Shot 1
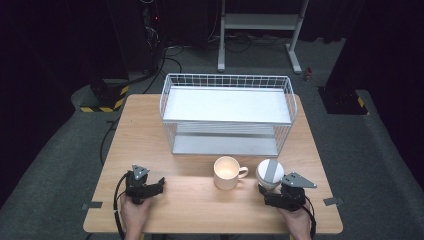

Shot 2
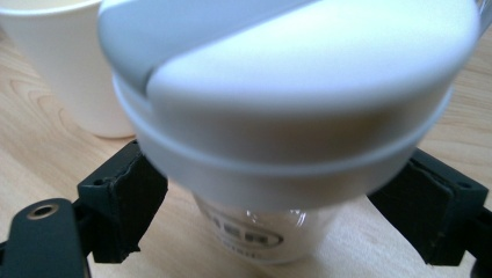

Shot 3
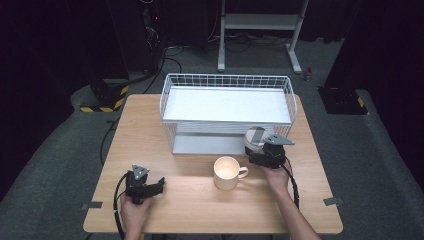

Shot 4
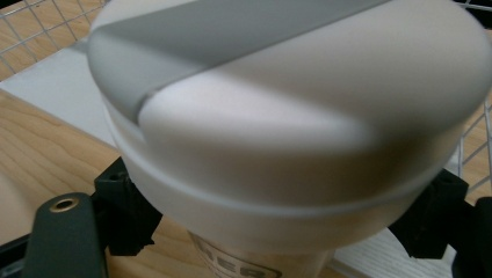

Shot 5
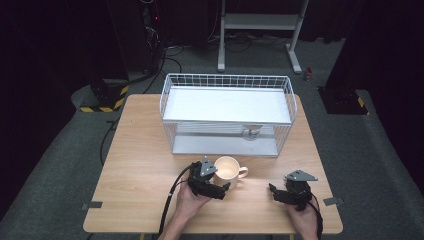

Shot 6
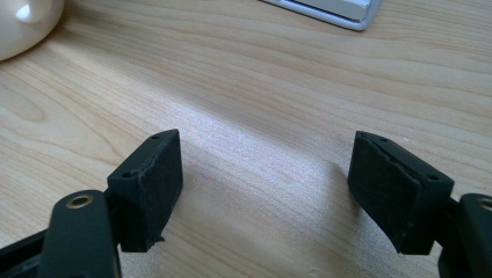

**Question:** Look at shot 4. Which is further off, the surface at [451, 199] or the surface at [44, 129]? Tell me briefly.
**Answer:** the surface at [44, 129]

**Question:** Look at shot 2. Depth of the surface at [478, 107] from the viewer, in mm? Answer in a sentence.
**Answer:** It's roughly 187mm from the lens.

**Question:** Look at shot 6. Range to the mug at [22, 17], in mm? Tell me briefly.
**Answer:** Depth: 123mm.

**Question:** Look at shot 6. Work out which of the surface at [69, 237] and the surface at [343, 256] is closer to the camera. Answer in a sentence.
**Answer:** The surface at [69, 237] is nearer the lens.

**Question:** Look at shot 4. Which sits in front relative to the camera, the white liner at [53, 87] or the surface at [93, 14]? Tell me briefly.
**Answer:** Closer: the white liner at [53, 87]

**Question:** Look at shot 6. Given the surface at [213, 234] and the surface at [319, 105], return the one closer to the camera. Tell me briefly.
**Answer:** The surface at [213, 234], it seems.

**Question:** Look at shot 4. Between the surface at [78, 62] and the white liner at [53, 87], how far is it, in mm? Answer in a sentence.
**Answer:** I get 42mm.

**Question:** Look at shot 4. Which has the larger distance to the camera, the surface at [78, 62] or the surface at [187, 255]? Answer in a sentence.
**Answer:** My answer is the surface at [78, 62].

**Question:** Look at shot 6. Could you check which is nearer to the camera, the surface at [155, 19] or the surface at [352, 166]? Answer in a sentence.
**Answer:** Pretty sure it's the surface at [352, 166].

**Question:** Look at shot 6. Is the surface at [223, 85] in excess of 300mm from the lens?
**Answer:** No.

